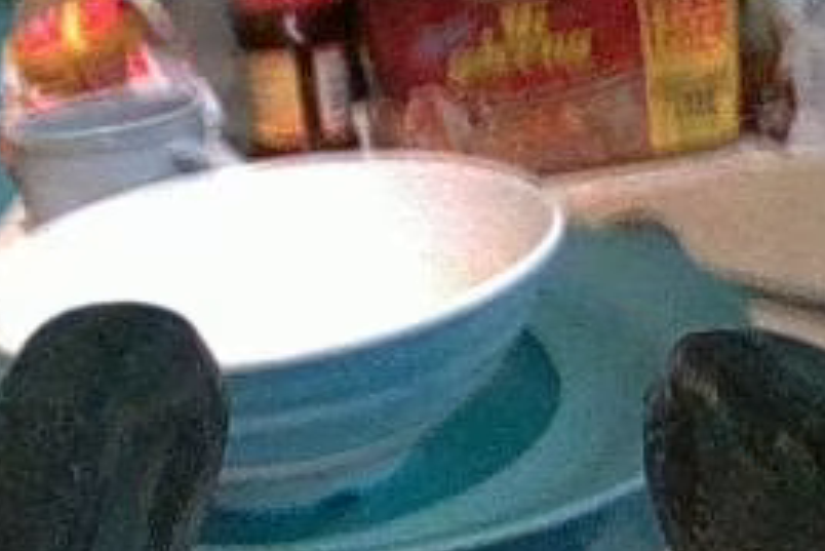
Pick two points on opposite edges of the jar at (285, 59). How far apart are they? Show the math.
Actual size ≈ 5.4 cm
Edge pixels: (243, 62), (350, 56)
Size in the image = √((350 − 243)² + (62 − 56)²) = 107 px
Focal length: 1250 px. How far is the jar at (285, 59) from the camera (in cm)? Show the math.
Depth = focal length × actual size / size in the image = 1250 × 5.4 / 107 = 63.1 cm
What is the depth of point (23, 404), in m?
0.08
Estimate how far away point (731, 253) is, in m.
0.47
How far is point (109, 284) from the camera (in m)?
0.37
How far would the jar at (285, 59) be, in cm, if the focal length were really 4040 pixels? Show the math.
Depth = focal length × actual size / size in the image = 4040 × 5.4 / 107 = 203.9 cm
